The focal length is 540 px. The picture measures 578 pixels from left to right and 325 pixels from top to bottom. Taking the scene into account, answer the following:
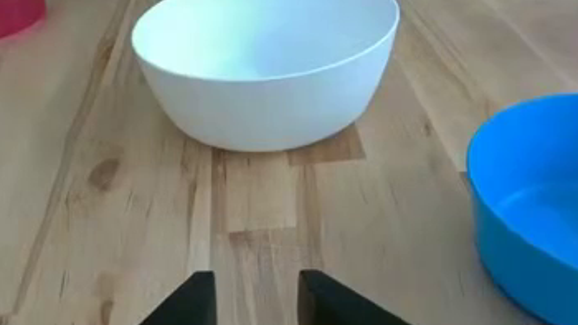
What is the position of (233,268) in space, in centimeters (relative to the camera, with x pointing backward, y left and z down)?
(-25.5, 2.7, 5.1)

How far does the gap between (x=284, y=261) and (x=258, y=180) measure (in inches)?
2.54

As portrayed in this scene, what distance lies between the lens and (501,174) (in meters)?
0.273

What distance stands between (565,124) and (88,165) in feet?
0.854

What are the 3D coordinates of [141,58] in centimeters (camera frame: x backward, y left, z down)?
(-29.9, 8.4, -5.9)

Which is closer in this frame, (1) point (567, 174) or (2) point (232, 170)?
(1) point (567, 174)

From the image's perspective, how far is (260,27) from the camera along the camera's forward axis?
1.326 ft

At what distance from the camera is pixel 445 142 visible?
0.330 metres

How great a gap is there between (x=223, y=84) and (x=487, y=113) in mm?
169

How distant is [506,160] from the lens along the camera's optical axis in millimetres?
272

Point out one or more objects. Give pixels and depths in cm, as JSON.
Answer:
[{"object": "white bowl", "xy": [266, 50], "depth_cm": 40.7}]

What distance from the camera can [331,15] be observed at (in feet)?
1.270

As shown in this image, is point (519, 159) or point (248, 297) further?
point (519, 159)

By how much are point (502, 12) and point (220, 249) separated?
0.332 meters

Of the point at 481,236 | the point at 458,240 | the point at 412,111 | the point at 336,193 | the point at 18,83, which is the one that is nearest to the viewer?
the point at 481,236

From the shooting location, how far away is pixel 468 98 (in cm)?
36.7

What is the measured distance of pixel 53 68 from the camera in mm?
440

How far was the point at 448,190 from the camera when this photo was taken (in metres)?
0.296
